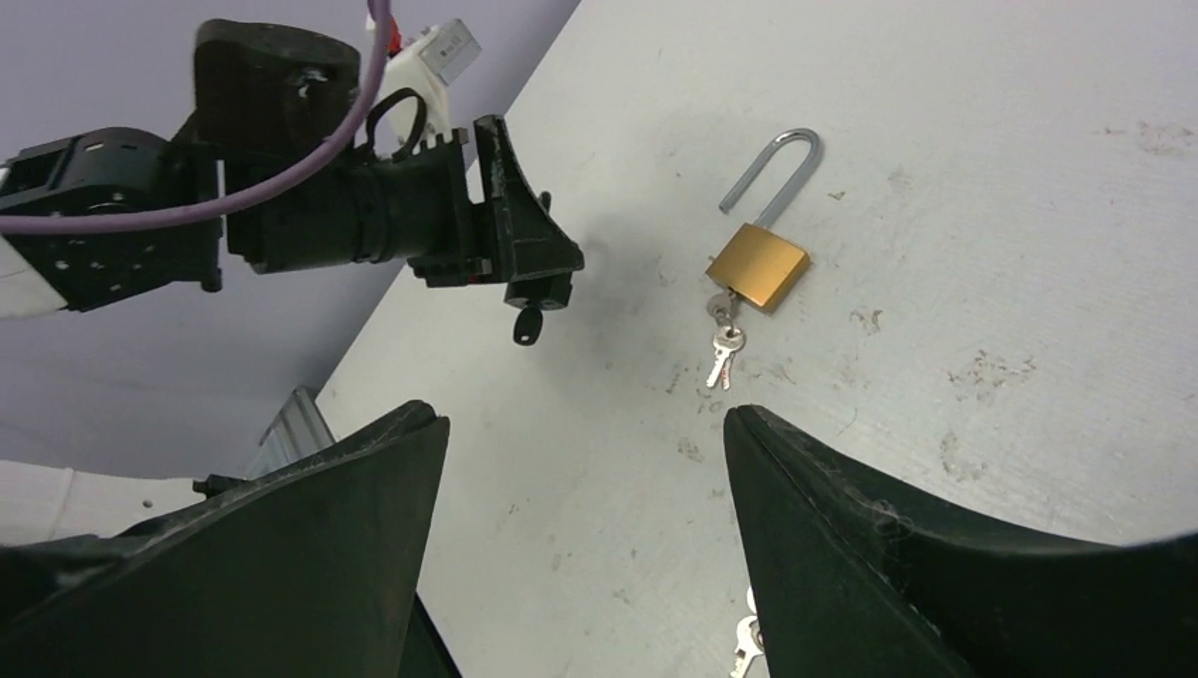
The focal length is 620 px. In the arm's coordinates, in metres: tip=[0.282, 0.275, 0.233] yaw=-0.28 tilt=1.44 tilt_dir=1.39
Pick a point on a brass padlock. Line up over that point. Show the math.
Brass padlock: pixel (759, 264)
Spot straight below the gripper: (861, 559)
Error right in the picture ≈ -0.022 m
Error up in the picture ≈ 0.185 m
Picture right, in the arm's axes = (cos(yaw), sin(yaw)) = (cos(-0.28), sin(-0.28)) = (0.961, -0.276)
Picture up, in the arm's axes = (-sin(yaw), cos(yaw)) = (0.276, 0.961)
Move = error right * picture right + error up * picture up = -0.022 * (0.961, -0.276) + 0.185 * (0.276, 0.961) = (0.030, 0.184) m
Target = tip + move = (0.282, 0.275) + (0.030, 0.184) = (0.312, 0.459) m
Distance to move = sqrt(0.030^2 + 0.184^2) = 0.186 m
Lined up before the move (within 0.02 m)? 0.186 >= 0.02, so no
